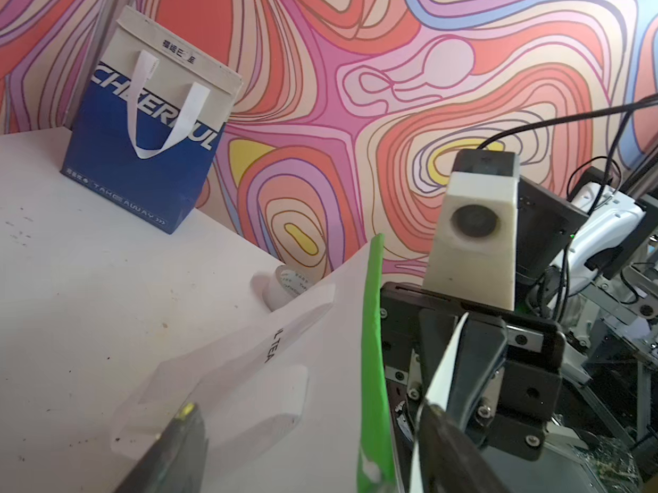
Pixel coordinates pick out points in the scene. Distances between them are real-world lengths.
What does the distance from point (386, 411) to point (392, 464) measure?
1.2cm

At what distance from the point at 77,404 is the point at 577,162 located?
0.885 metres

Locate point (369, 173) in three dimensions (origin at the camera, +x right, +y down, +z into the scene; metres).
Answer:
(0.084, -0.145, 0.744)

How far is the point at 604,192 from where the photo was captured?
0.463 m

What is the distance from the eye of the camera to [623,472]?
3.941 feet

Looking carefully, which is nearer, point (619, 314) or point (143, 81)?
point (143, 81)

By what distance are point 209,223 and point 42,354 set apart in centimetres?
39.9

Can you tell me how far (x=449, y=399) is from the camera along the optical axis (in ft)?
0.549

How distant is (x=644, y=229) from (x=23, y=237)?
75.4 cm

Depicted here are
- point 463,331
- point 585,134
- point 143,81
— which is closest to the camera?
point 463,331

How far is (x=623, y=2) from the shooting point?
63.0 centimetres

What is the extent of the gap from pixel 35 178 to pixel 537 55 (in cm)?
86.9

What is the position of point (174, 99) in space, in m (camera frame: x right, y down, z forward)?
(-0.240, -0.214, 0.527)

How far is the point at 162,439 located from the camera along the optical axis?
79 millimetres

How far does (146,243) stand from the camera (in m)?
0.543

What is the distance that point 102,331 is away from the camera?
15.20 inches

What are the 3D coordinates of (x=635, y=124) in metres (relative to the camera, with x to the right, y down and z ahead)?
(0.589, -0.224, 0.712)

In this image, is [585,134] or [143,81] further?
[585,134]

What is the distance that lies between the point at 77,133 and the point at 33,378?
1.212ft

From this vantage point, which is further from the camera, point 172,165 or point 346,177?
point 346,177

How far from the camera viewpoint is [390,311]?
9.04 inches

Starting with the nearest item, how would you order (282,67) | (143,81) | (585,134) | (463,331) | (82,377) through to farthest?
1. (463,331)
2. (82,377)
3. (143,81)
4. (282,67)
5. (585,134)

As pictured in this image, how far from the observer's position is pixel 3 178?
467 millimetres
